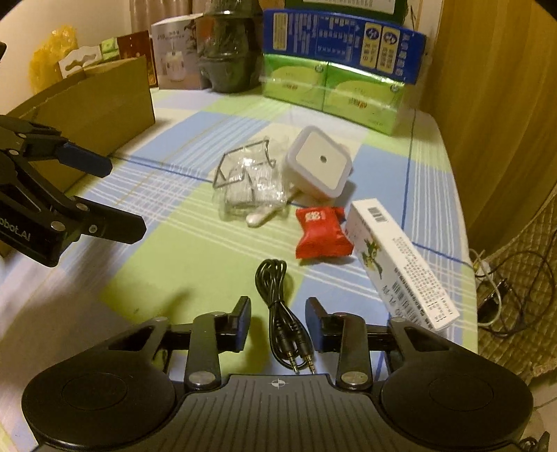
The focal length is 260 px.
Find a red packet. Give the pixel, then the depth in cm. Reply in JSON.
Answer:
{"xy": [320, 233], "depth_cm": 20.7}

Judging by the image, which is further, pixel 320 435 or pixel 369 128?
pixel 369 128

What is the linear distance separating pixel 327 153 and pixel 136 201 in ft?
0.70

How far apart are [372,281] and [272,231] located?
0.10m

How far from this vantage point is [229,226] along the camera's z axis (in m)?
0.24

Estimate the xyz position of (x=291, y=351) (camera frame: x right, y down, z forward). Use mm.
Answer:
(9, 71, 156)

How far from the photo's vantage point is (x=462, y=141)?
0.50m

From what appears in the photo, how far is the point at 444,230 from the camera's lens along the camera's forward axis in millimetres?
246

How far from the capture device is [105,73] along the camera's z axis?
244 mm

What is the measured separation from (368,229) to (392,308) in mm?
65

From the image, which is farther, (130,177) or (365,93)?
(365,93)

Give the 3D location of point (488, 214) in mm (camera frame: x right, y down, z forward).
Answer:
(636, -79, 595)

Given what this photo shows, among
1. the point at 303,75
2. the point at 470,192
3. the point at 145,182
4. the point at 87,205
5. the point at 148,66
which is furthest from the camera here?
the point at 470,192

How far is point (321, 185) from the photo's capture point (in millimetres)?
236

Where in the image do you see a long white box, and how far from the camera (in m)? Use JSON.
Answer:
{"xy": [400, 264], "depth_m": 0.169}

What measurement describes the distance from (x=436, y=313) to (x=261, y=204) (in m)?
0.18

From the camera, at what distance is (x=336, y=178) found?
24.6cm

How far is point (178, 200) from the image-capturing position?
0.857 feet

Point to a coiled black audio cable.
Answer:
(279, 306)

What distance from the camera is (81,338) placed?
152 mm

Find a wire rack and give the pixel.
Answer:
(247, 181)

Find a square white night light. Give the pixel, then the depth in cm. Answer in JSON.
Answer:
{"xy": [319, 163], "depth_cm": 24.0}
